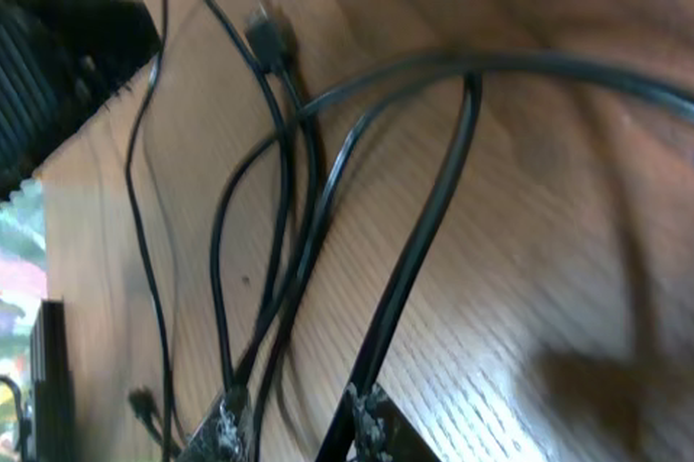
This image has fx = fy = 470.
In this photo, is the black plug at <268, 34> on the left or the right side of the gripper?
[A] right [B] left
[B] left
For the gripper to reach the black plug, is the correct image-space direction down or up?
[A] up [B] down
[A] up
Along the horizontal axis, does the gripper sit right of the wooden side board at <571, 371>?
[A] No [B] Yes
[A] No
Does a forward translation of 4 inches carry the gripper's fingertips past the point level with the black plug?
[A] No [B] Yes
[A] No
Seen from the camera, does the wooden side board at <571, 371> appear farther or closer than the black plug?
[A] farther [B] closer
[B] closer
with the wooden side board at <571, 371> as reference, is the black plug up or down in the image
[A] down [B] up
[B] up
